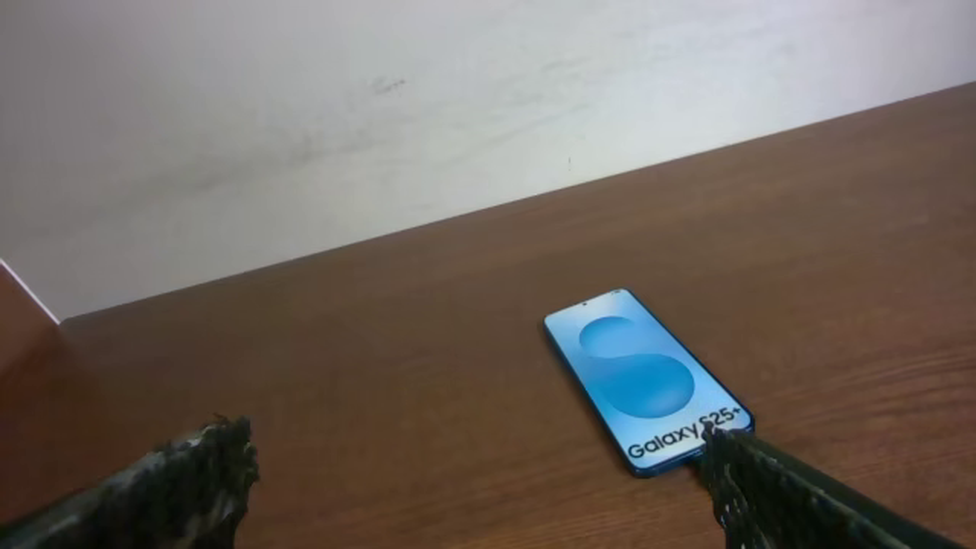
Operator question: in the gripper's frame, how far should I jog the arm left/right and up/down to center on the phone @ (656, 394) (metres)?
It's 0.102 m right and 0.125 m down in the gripper's frame.
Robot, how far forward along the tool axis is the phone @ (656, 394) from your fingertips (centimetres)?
It's 16.8 cm.
